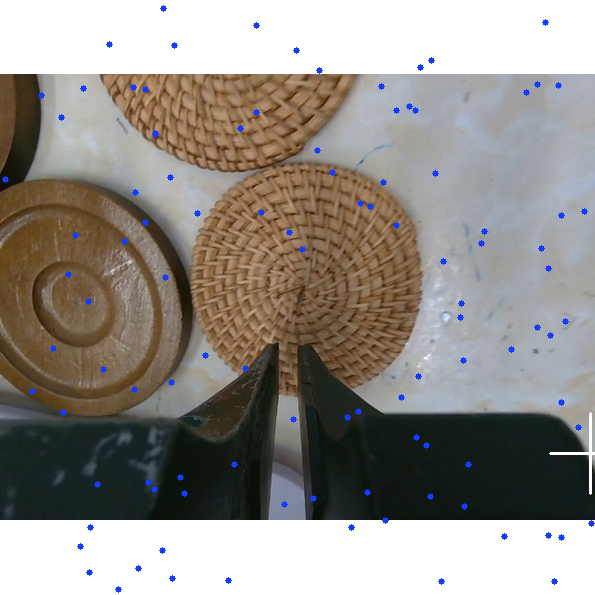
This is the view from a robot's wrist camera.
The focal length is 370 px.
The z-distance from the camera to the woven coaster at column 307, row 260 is fifteen centimetres.
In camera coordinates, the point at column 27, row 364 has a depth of seventeen centimetres.
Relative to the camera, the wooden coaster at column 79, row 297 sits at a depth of seventeen centimetres.
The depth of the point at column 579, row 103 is thirteen centimetres.
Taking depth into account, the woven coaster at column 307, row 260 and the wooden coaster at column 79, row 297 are eleven centimetres apart.
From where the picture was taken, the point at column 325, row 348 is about sixteen centimetres away.
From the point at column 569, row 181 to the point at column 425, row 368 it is nine centimetres.
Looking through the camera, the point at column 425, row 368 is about sixteen centimetres away.
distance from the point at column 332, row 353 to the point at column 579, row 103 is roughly thirteen centimetres
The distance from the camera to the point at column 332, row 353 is sixteen centimetres.
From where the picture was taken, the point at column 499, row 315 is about fifteen centimetres away.
